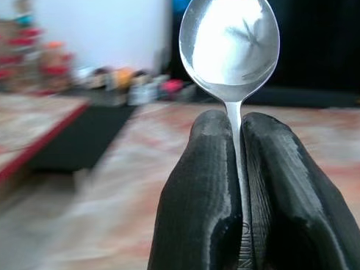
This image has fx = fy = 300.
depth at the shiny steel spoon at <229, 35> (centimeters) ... 11.6
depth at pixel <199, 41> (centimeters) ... 11.8
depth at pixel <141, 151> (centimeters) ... 50.0
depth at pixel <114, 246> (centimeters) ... 28.4
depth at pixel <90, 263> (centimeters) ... 26.4
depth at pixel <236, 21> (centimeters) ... 11.5
